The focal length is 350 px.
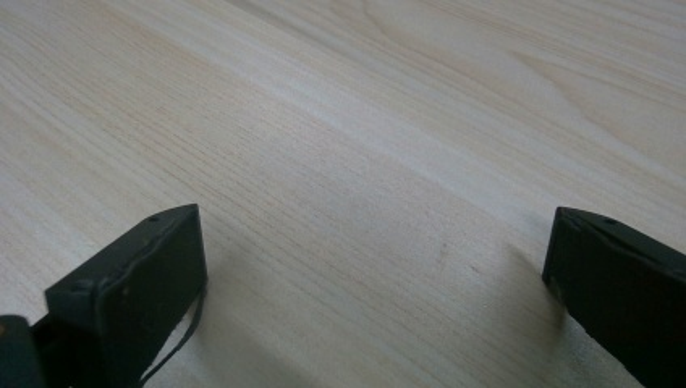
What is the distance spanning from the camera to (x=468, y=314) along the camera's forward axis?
9.5cm

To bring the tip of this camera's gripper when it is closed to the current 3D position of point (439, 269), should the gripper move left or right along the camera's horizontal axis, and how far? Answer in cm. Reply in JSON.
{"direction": "right", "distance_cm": 1.9}

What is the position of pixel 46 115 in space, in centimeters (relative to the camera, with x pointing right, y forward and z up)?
(-10.5, 12.4, 2.8)

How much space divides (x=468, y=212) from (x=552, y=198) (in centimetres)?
2.8

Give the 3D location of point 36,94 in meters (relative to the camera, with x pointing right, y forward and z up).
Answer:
(-0.113, 0.128, 0.036)

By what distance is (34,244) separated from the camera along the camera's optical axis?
10.3 centimetres

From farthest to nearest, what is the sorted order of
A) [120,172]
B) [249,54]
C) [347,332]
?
1. [249,54]
2. [120,172]
3. [347,332]

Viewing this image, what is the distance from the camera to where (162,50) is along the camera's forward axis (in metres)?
0.14

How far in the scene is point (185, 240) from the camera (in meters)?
0.07

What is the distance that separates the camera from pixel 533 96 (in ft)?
0.42

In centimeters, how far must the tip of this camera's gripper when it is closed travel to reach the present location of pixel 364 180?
1.1

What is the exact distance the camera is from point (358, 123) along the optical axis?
0.12 metres

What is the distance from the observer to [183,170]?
114 mm

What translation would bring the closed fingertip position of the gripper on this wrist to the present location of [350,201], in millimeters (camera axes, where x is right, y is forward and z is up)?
(-6, -3, 4)

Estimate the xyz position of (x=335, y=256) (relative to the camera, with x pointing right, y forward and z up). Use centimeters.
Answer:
(-0.2, 10.2, -1.8)

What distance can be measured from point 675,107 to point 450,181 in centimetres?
9.0

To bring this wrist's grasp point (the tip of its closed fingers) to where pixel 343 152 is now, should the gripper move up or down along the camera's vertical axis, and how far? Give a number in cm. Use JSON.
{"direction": "up", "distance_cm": 2.0}

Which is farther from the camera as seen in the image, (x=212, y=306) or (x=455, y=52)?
(x=455, y=52)

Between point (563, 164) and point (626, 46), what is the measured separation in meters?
0.07

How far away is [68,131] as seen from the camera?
0.12 metres

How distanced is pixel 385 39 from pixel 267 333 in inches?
4.59

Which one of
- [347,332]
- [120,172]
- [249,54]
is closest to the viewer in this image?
[347,332]

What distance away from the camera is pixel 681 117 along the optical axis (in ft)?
0.41

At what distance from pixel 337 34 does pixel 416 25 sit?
33 mm

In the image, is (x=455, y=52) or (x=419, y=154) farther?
(x=455, y=52)

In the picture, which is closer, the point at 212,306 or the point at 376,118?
the point at 212,306

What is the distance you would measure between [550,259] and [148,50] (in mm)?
158
